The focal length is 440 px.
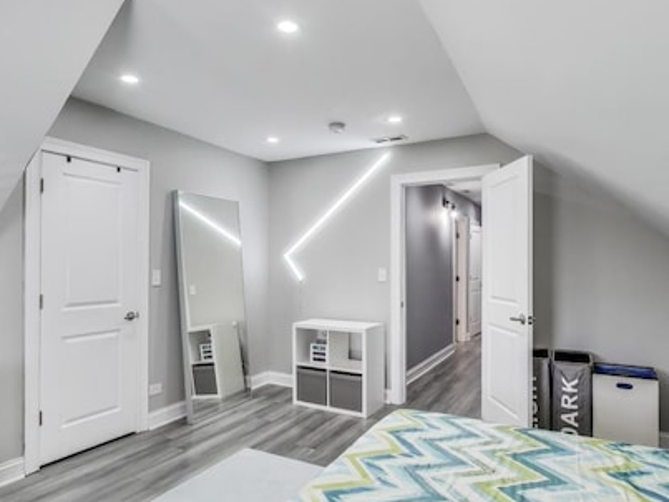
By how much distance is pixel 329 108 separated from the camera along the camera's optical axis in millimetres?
3280

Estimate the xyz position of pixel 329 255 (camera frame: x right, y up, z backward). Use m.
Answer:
(-0.06, -0.05, -4.59)

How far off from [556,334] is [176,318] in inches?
124

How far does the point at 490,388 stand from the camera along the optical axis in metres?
3.40

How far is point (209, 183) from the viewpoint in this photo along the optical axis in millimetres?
4179

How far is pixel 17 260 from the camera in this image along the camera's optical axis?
2754 millimetres

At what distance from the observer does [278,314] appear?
15.9 feet

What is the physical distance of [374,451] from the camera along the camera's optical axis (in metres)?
1.70

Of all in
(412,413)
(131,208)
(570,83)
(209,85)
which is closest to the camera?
(570,83)

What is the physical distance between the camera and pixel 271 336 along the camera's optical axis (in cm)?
489

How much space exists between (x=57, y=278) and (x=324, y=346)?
7.55 feet

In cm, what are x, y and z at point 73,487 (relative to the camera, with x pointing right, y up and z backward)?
(-155, -141, -255)

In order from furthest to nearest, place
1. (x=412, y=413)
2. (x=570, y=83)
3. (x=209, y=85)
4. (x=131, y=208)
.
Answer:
1. (x=131, y=208)
2. (x=209, y=85)
3. (x=412, y=413)
4. (x=570, y=83)

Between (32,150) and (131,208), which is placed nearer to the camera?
(32,150)

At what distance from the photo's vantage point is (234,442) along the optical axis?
10.5 ft

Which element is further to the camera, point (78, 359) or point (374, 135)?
point (374, 135)

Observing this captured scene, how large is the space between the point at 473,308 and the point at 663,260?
476cm

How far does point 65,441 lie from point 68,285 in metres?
1.06

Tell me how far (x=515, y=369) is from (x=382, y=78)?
2098mm

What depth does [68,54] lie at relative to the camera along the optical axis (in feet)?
6.52

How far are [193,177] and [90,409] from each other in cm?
207

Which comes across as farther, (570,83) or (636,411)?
(636,411)

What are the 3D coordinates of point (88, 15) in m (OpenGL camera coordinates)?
(-1.05, 1.00, -1.89)
